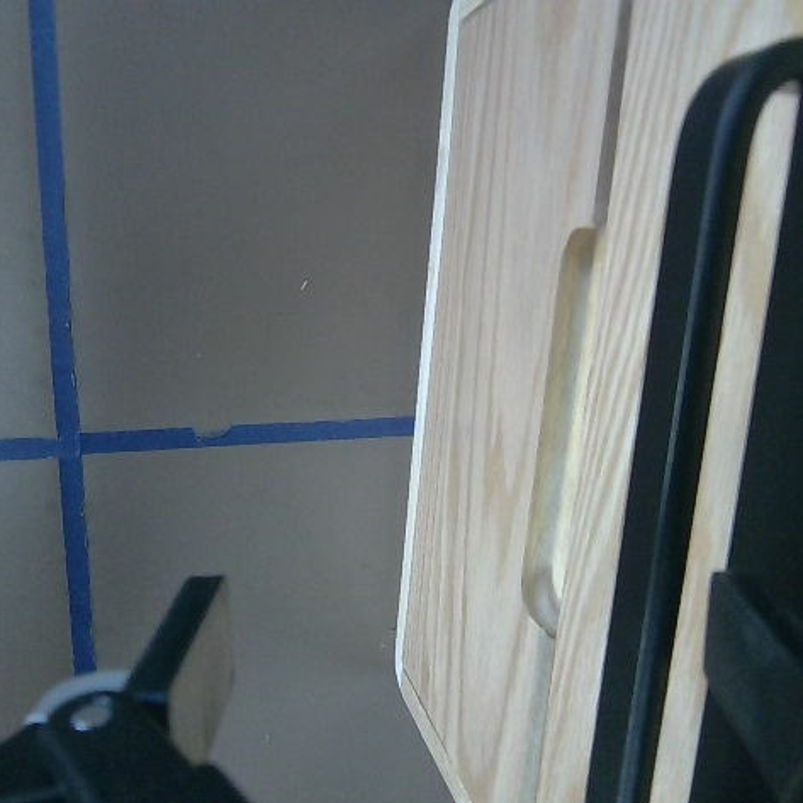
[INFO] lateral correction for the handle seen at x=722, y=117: Right
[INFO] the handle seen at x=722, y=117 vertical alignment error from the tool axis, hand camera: Up by 8.9 cm
